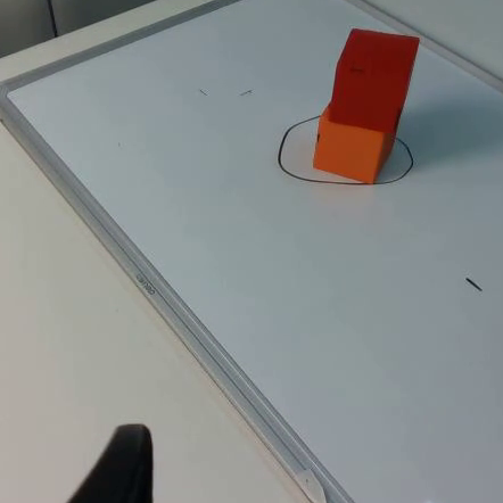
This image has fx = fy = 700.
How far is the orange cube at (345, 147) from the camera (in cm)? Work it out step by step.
Physical size ~ 5.5 cm
Edge pixels: (317, 135), (383, 163)
Apparent size = sqrt((383 - 317)**2 + (163 - 135)**2) = 72 px
Depth = focal length * physical size / apparent size = 700 * 5.5 / 72 = 53.5 cm
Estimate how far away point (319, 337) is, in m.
0.462
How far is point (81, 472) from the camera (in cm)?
41.4
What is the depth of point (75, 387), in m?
0.451
